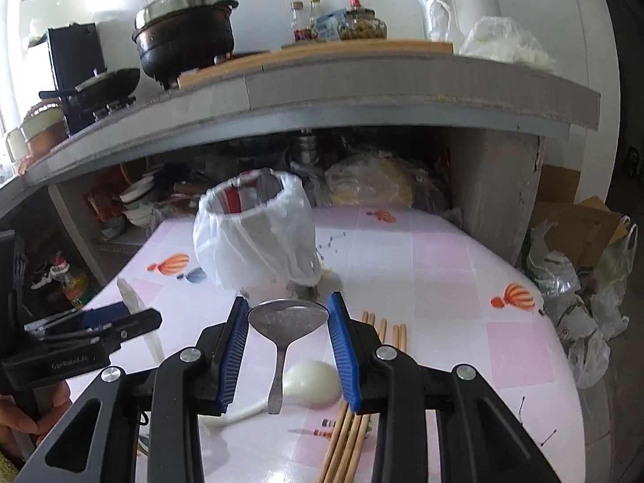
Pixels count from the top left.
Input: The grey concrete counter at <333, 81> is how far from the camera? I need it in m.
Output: 0.327 m
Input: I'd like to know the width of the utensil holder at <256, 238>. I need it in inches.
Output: 5.1 in
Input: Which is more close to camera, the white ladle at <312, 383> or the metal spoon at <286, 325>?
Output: the metal spoon
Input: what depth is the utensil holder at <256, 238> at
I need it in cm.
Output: 26.5 cm
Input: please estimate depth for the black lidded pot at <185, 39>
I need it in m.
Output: 0.502 m
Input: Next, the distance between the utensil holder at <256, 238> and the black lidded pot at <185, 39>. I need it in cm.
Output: 58.0 cm
